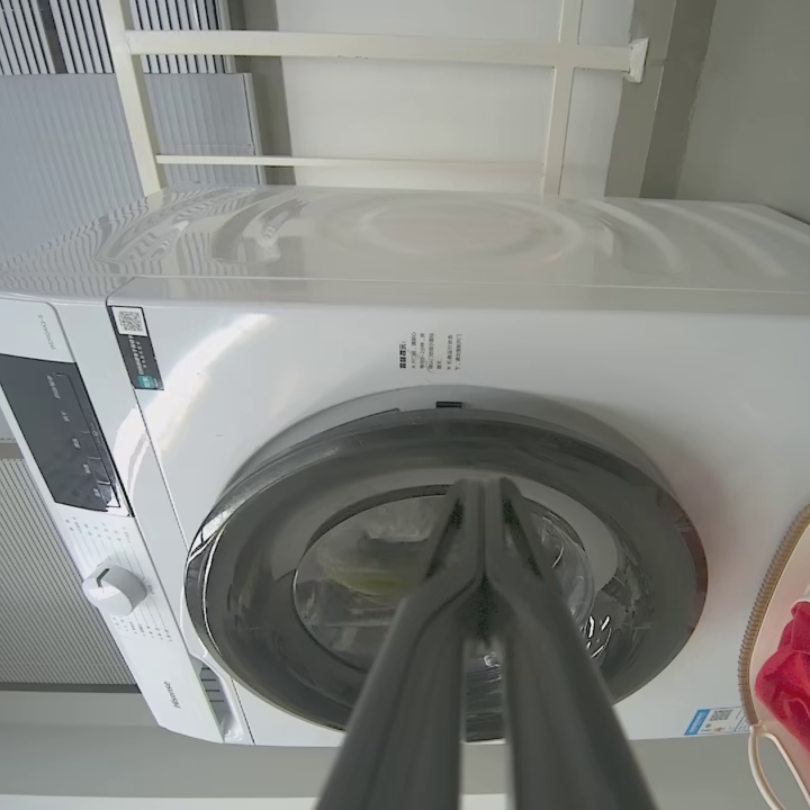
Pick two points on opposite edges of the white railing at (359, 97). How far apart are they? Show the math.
Actual span ≈ 73.1 cm
Edges: (122, 97), (570, 97)
Span in the image = 570 - 122 = 448 px
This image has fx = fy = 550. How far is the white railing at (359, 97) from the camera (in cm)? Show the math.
Depth = focal length * actual span / span in the image = 550 * 73.1 / 448 = 89.7 cm
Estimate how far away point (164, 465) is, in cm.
43.9
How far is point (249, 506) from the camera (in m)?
0.40
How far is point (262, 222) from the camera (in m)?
0.53
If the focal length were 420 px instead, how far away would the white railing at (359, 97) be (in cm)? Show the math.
Depth = focal length * actual span / span in the image = 420 * 73.1 / 448 = 68.5 cm
